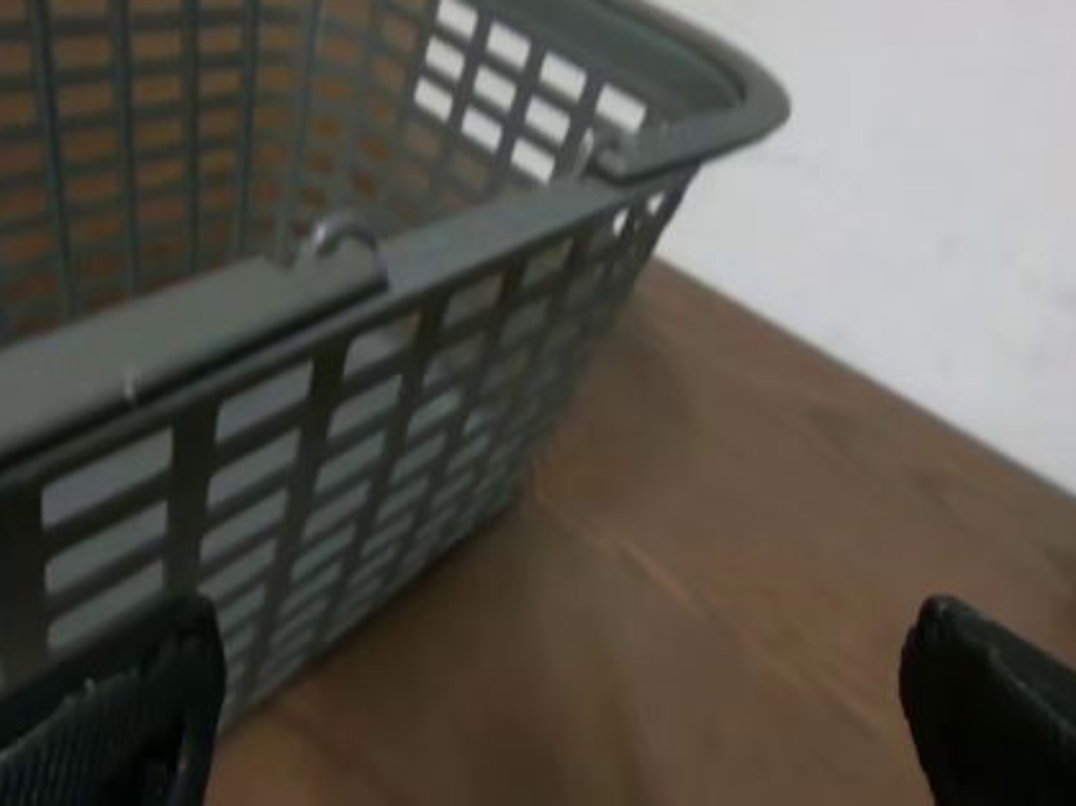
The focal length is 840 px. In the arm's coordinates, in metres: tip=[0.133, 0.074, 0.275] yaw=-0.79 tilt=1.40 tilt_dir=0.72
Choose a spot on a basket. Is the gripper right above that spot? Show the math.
Basket: pixel (247, 268)
Spot straight below the gripper: below the image
Offset right in the image ~ -0.053 m
Offset up in the image ~ 0.067 m
Image right, in the arm's axes = (cos(yaw), sin(yaw)) = (cos(-0.79), sin(-0.79)) = (0.704, -0.710)
Image up, in the arm's axes = (-sin(yaw), cos(yaw)) = (0.710, 0.704)
Move = offset right * image right + offset up * image up = -0.053 * (0.704, -0.710) + 0.067 * (0.710, 0.704) = (0.010, 0.085) m
Target = tip + move = (0.133, 0.074) + (0.010, 0.085) = (0.143, 0.159) m
Distance to move = sqrt(0.010**2 + 0.085**2) = 0.086 m
Lined up (within 0.02 m)? 0.086 >= 0.02, so no
